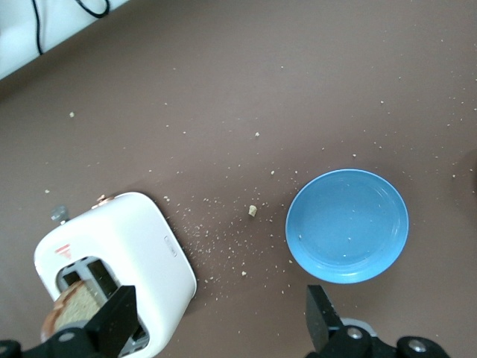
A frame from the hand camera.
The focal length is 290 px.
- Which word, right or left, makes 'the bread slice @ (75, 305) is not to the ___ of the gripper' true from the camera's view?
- right
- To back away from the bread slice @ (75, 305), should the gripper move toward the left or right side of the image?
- right
